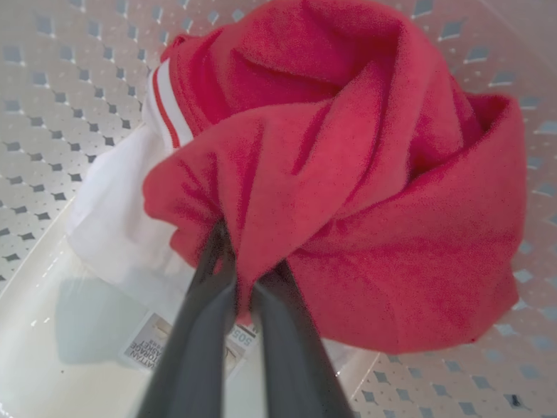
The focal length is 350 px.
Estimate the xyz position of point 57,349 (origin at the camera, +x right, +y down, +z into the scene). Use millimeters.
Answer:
(-124, 80, 187)

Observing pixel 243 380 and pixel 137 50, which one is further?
pixel 243 380

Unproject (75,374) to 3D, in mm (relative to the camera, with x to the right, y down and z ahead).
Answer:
(-115, 94, 188)

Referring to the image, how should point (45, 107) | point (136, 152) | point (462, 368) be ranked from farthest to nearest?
point (136, 152) → point (462, 368) → point (45, 107)

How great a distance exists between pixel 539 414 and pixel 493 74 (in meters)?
0.115

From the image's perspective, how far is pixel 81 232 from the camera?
0.597 ft

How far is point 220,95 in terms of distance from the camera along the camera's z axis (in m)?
0.136

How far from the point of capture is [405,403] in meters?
0.167

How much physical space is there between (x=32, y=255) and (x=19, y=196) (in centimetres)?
4.6

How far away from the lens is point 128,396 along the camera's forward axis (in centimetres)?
19.3

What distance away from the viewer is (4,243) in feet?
0.512

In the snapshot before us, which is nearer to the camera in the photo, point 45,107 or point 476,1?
point 476,1

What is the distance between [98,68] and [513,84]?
150mm

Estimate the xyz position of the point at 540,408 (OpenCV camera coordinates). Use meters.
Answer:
(0.090, 0.068, 0.123)

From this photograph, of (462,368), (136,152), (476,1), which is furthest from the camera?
(136,152)

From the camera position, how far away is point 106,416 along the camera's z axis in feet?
0.625

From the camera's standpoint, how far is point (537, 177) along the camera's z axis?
12.7 centimetres

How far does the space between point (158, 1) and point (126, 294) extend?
5.87 inches

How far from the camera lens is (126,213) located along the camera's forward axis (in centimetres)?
18.4

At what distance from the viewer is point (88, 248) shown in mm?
184

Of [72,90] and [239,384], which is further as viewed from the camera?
[239,384]

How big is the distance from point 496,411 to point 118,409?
18.6 centimetres
